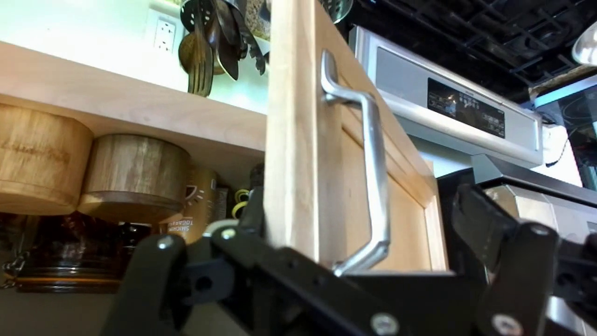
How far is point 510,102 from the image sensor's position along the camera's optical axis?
3.243 feet

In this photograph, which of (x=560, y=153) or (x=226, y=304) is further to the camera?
(x=560, y=153)

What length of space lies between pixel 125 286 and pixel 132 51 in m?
0.649

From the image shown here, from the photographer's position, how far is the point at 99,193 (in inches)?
11.71

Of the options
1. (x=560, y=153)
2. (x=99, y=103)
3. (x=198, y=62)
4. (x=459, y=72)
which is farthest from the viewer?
(x=560, y=153)

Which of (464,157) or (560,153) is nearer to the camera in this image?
(464,157)

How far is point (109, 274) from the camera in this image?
41.8cm

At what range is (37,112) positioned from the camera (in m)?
0.266

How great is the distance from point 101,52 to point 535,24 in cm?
100.6

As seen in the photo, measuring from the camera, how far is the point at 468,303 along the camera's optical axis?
8.6cm

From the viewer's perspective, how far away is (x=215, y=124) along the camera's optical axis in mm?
323

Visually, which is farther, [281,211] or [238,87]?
[238,87]

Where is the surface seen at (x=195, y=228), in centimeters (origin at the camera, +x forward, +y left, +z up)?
(37.3, 11.5, -6.6)

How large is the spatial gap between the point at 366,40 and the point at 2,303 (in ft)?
2.419

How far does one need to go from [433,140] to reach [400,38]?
25.6 centimetres

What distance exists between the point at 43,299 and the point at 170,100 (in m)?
0.327

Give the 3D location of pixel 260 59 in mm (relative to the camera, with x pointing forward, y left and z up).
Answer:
(590, 69, 189)

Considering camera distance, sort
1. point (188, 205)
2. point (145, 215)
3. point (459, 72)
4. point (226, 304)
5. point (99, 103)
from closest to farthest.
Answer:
point (226, 304) → point (99, 103) → point (145, 215) → point (188, 205) → point (459, 72)

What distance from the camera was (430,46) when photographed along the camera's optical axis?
87.2 centimetres

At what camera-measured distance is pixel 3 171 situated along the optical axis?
0.247 m

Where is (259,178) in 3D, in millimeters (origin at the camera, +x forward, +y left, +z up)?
(394, 48, -12)

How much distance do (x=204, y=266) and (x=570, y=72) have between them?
4.540ft

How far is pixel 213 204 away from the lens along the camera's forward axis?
1.320 ft
